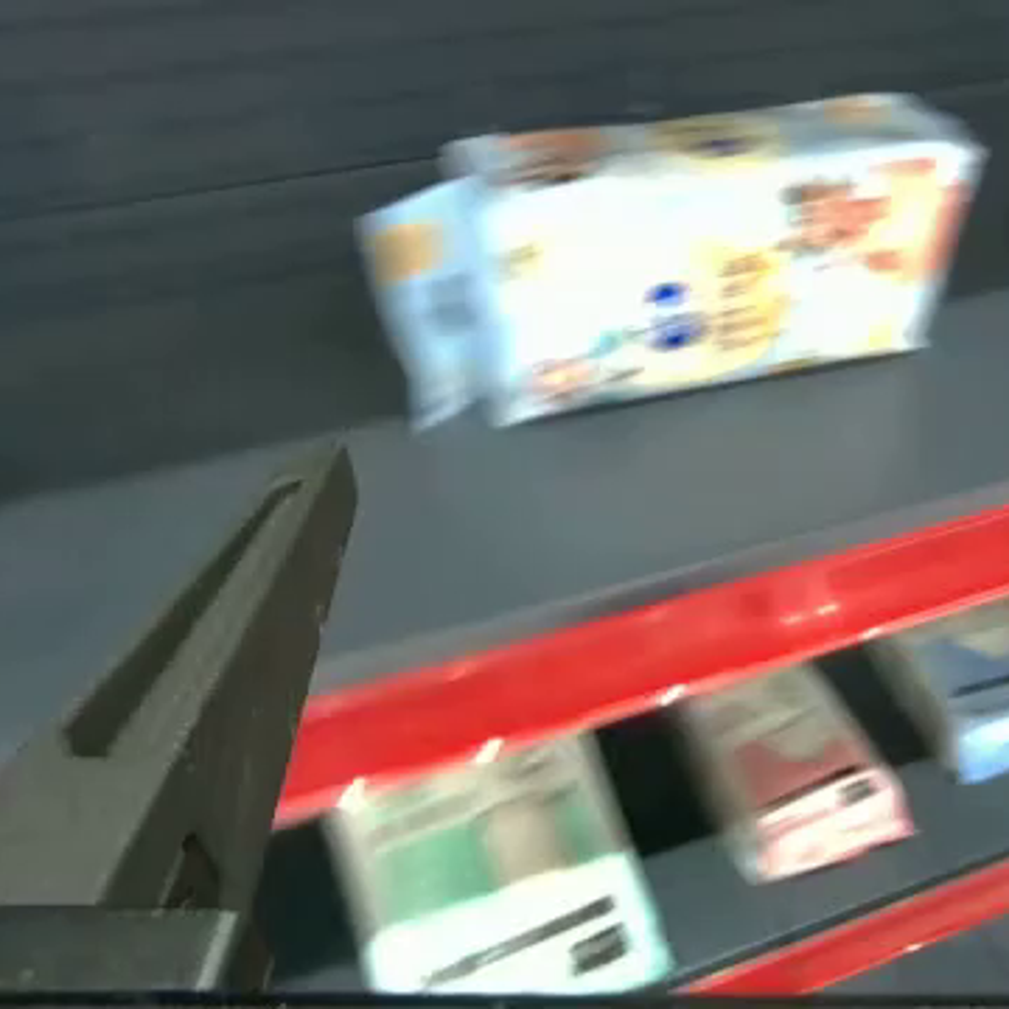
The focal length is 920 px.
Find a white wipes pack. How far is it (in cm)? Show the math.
Pixel: (688, 253)
Edge pixels: (658, 122), (707, 386)
Span in pixels = √((707 - 658)² + (386 - 122)²) = 269 px
True span ≈ 11.5 cm
Distance from the camera = focal length × true span / span in pixels = 920 × 11.5 / 269 = 39.3 cm
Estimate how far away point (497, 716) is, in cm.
33.7
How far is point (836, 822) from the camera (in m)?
0.68
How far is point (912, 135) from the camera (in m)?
0.38
